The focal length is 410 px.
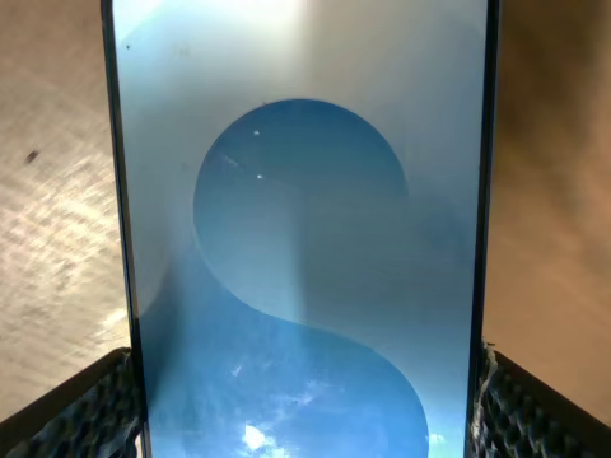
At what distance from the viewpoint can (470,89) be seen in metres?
0.07

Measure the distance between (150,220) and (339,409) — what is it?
0.173 ft

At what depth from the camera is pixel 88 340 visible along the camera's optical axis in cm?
12.8

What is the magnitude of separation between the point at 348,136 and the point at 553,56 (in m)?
0.08

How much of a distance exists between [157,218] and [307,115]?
0.03 meters

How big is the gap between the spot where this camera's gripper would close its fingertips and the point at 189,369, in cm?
2.7

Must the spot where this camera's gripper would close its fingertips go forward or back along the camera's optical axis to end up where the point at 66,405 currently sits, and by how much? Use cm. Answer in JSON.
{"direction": "back", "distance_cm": 2.5}

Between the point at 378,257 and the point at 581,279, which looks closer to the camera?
the point at 378,257

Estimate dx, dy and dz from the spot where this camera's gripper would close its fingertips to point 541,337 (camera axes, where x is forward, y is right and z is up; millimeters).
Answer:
(63, 91, -8)

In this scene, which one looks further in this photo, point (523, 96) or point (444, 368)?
point (523, 96)

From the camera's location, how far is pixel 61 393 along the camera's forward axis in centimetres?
7.1

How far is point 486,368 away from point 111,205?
4.10 inches

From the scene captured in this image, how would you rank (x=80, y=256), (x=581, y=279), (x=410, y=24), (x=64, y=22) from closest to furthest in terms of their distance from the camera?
(x=410, y=24), (x=64, y=22), (x=80, y=256), (x=581, y=279)

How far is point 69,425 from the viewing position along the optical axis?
72 millimetres

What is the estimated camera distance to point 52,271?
118 mm

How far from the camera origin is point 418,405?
0.280 feet

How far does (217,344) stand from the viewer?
0.269ft

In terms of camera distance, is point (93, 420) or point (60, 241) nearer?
point (93, 420)

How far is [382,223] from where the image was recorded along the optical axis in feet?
0.26

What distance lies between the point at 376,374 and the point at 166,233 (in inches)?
1.96

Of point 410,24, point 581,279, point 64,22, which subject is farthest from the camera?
point 581,279

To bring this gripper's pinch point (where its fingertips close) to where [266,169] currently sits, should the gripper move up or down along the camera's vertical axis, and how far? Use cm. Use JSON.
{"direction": "up", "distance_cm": 4.5}

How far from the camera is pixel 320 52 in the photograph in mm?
73

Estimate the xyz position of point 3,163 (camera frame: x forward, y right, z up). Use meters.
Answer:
(0.106, -0.077, 0.017)

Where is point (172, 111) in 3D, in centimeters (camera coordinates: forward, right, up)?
(7.5, -2.4, 2.1)

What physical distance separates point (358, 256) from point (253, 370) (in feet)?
0.10

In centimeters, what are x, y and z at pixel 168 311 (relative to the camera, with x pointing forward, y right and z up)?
(8.1, -2.7, -1.6)
